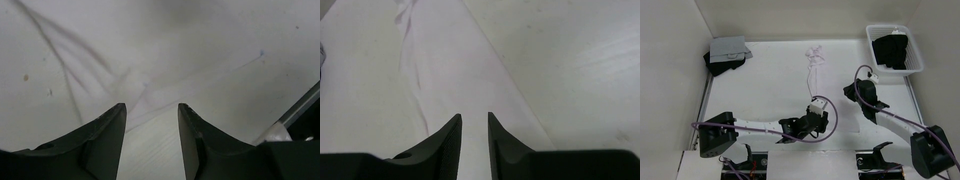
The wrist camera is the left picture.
Which way must you shift to be aligned with the metal rail at pixel <305, 100>: left or right? right
What's the depth of the metal rail at pixel <305, 100> in this frame? [centimetres] No need to be exact. 29 centimeters
